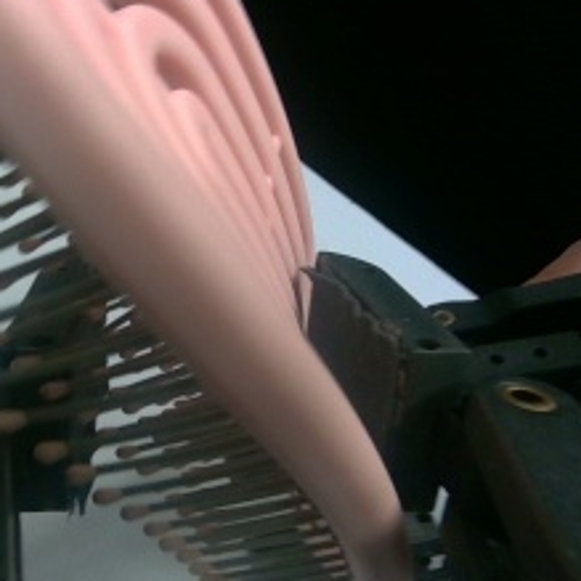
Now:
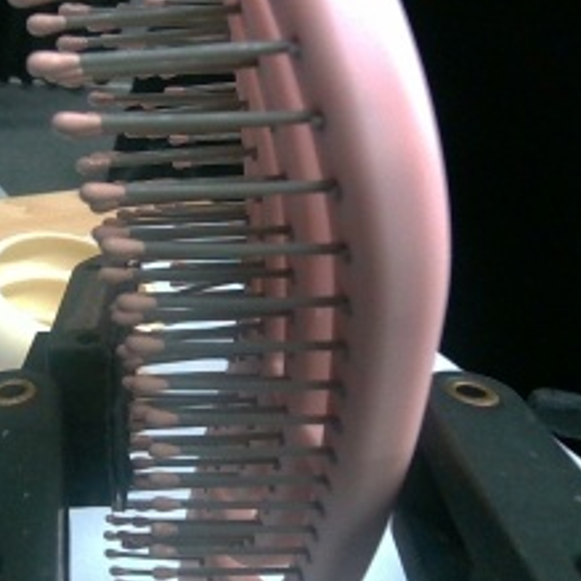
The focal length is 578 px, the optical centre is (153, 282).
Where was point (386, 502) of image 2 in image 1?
on the gripper
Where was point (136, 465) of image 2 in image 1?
moved
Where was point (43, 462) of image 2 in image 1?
on the gripper
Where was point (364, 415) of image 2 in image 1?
moved
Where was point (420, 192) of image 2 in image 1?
moved
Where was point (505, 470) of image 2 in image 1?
on the gripper
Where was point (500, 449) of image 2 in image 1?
on the gripper
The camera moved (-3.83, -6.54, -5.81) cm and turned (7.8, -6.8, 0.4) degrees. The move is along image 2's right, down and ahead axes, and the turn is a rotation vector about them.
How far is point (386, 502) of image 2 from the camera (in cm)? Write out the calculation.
Match in image 1: it moves with the camera, so can't triangulate
Depth ~ 7.1 cm
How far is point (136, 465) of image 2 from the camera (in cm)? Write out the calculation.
Match in image 1: it moved, so can't triangulate
Depth ~ 8.4 cm
